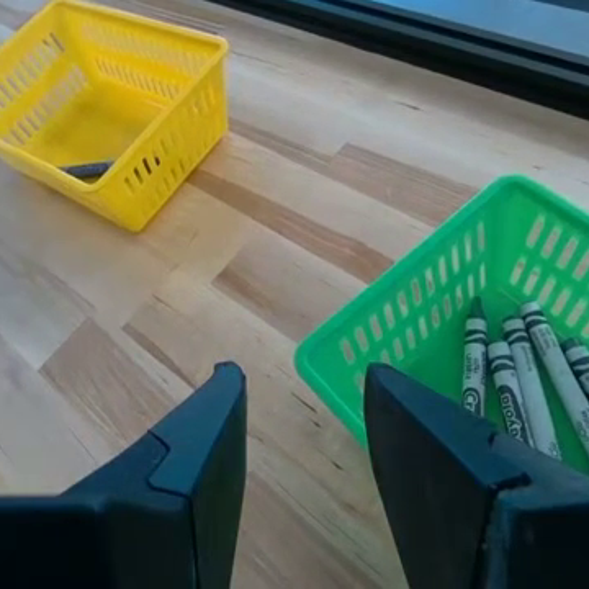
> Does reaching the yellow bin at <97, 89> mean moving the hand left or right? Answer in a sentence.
Horizontally, the yellow bin is offset from the gripper to the left.
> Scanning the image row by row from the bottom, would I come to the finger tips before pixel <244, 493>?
Nope.
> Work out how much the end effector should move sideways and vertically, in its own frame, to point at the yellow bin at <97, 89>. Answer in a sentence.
In the gripper's own frame, pointing the fingers straight at the yellow bin at <97, 89> calls for a shift of 129 millimeters to the left and 60 millimeters up.
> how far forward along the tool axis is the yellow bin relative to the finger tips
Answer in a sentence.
Ignoring sideways offset, the yellow bin is ahead of the fingertips along the gripper's axis by 306 millimeters.
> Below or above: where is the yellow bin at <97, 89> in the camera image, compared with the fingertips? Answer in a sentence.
The yellow bin at <97, 89> appears above the fingertips in the camera image.
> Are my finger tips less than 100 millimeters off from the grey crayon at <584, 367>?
nope
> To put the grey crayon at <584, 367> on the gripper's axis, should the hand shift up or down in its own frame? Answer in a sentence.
To aim directly at the grey crayon at <584, 367>, the end effector must shift, in its own frame, down.
